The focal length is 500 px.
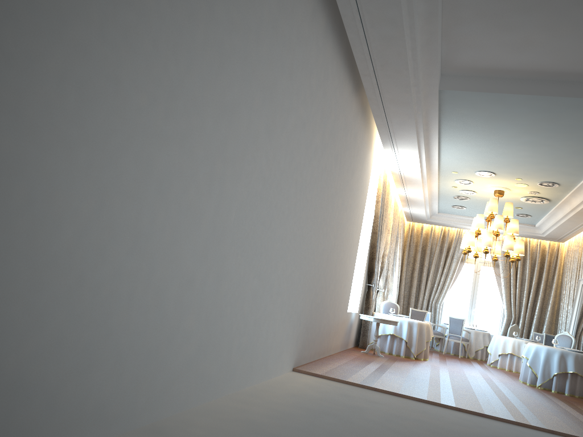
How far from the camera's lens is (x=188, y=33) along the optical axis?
3110 mm

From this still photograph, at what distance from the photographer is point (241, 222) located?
14.1 feet

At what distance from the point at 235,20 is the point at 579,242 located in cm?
1417

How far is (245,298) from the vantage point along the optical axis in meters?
4.63

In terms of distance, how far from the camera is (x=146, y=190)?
2.92m

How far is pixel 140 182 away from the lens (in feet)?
9.37

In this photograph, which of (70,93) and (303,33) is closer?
(70,93)

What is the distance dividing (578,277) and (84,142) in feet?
49.0

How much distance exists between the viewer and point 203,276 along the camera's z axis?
3.76m

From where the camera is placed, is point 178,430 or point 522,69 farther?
point 522,69

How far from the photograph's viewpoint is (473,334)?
14.9 m

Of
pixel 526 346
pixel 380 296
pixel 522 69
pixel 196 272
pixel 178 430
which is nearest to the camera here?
pixel 178 430

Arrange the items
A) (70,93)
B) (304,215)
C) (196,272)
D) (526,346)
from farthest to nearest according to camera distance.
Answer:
1. (526,346)
2. (304,215)
3. (196,272)
4. (70,93)

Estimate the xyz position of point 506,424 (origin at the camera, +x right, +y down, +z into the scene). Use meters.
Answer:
(2.43, 2.33, 5.71)

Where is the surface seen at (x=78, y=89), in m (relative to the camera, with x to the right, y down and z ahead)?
(-0.97, -0.59, 2.30)

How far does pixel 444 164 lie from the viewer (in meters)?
11.1

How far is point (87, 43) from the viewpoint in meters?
2.32

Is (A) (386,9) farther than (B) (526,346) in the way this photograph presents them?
No

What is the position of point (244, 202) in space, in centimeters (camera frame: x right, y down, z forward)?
(-40, -14, 430)

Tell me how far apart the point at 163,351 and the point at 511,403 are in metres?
5.80

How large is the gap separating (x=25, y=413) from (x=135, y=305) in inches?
33.2

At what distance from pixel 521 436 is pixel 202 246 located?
3.93m

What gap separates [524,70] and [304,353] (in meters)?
4.99
